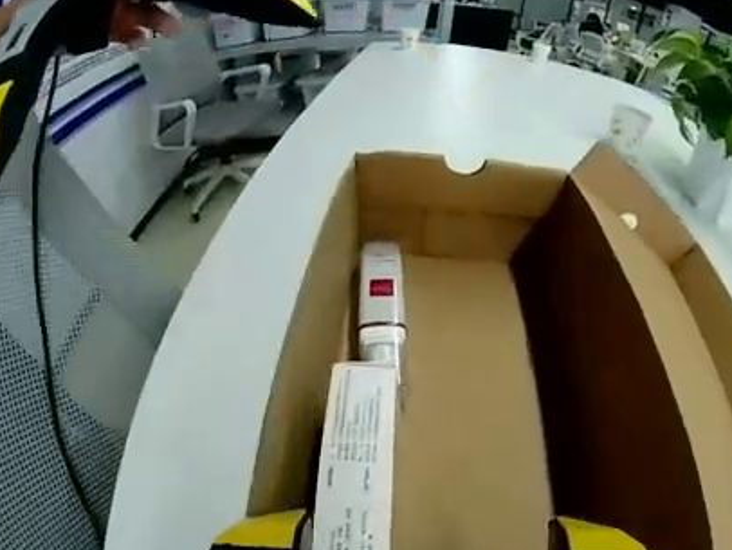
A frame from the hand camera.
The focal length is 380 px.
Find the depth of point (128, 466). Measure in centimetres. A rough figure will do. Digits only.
18
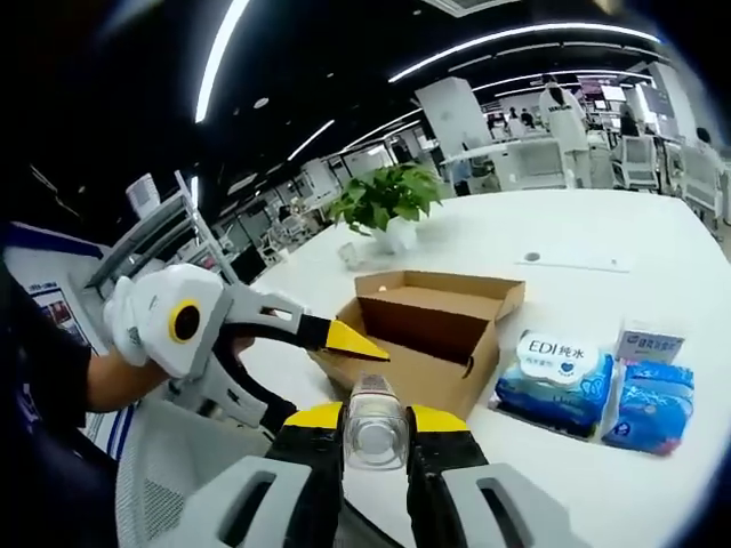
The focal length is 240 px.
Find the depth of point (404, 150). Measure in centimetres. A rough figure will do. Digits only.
509
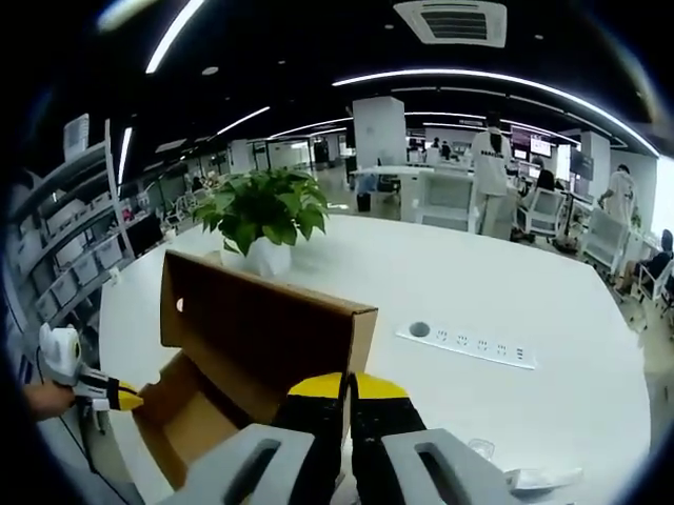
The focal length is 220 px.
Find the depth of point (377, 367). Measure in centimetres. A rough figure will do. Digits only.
34
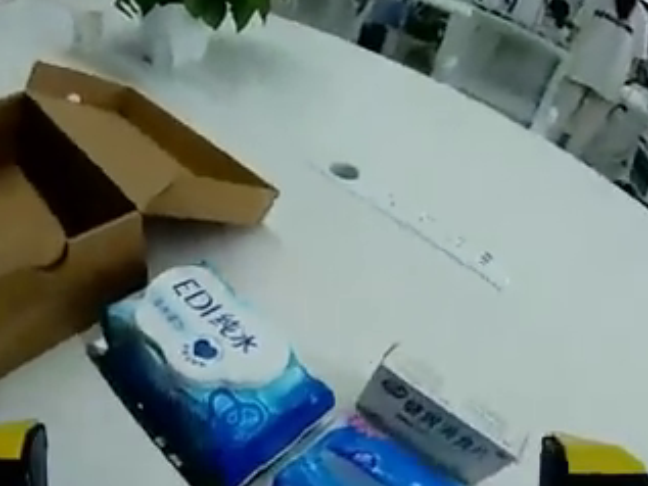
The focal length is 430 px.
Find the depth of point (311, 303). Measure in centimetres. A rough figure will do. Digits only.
38
